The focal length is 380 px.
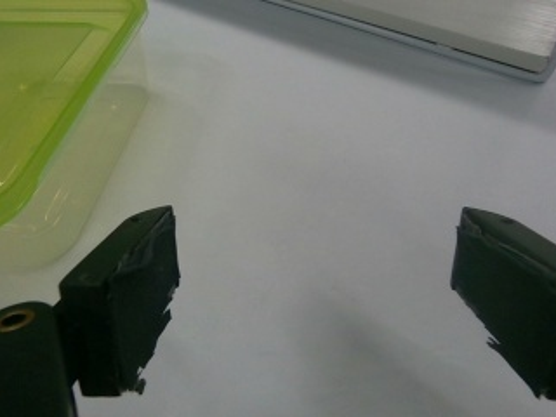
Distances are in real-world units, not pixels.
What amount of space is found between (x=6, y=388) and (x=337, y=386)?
0.354 feet

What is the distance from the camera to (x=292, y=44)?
256 mm

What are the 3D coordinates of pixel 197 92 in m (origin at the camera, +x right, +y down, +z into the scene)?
(-0.049, -0.070, 0.229)

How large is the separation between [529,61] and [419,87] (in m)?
0.064

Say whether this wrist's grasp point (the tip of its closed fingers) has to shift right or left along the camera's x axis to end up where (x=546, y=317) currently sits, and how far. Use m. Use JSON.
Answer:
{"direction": "right", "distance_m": 0.037}

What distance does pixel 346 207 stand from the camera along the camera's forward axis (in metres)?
0.174

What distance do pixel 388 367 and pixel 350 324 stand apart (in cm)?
2.0

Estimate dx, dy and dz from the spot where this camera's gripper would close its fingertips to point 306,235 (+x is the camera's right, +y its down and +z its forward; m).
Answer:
(0.002, 0.005, 0.054)

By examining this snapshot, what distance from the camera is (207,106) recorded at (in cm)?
22.0

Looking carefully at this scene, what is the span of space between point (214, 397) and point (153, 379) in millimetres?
23

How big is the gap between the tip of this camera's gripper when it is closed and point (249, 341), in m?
0.055

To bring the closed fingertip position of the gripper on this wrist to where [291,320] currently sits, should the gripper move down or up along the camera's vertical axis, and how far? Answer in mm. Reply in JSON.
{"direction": "down", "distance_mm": 36}

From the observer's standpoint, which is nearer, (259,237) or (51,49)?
(259,237)

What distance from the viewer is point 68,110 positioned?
14.4cm

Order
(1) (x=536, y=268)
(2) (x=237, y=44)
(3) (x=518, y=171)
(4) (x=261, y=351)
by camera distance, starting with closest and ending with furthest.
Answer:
(1) (x=536, y=268), (4) (x=261, y=351), (3) (x=518, y=171), (2) (x=237, y=44)

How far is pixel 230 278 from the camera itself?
156mm

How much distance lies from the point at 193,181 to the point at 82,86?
63 millimetres

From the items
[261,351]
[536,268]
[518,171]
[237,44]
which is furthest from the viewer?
[237,44]

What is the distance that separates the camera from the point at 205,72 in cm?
24.1

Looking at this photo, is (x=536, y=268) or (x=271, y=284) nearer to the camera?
(x=536, y=268)

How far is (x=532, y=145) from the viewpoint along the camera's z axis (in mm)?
192

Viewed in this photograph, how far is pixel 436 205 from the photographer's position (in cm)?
17.2

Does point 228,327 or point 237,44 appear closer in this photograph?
point 228,327

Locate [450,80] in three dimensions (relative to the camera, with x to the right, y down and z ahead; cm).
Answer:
(10.4, -7.7, 22.5)

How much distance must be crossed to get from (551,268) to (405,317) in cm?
8.2

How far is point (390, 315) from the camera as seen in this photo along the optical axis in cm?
14.4

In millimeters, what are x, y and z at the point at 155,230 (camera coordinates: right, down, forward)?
(-27, 5, 82)
